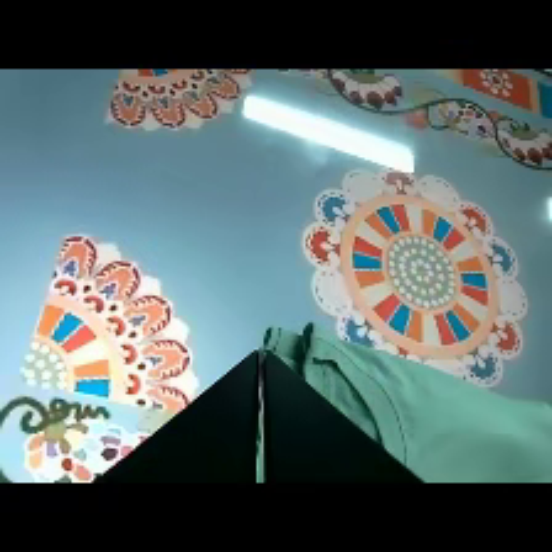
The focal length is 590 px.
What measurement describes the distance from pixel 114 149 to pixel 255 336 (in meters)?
0.257

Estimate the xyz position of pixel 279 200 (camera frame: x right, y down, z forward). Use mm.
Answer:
(26, -99, 688)

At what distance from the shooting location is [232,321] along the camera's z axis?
604 millimetres

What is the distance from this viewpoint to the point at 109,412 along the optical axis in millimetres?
527

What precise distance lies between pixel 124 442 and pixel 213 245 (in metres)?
0.225

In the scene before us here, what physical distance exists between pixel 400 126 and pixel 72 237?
46.7cm

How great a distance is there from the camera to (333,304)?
651mm

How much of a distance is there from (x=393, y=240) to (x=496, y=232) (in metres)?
0.163

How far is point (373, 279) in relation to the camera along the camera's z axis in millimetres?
682

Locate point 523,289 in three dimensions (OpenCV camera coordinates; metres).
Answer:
(0.338, 0.005, 0.751)

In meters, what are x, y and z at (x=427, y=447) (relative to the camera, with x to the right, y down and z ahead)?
(0.176, 0.167, 0.610)

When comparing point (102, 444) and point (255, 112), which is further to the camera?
point (255, 112)

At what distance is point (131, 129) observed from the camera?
667 millimetres

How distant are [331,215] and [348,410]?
0.772 ft

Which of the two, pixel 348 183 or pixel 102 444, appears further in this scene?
pixel 348 183

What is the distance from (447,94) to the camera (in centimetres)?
86.5

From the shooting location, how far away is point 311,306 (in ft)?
2.102

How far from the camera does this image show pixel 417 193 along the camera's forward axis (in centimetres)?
76.3

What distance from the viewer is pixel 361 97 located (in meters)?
0.805

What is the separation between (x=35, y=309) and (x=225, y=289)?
0.186m
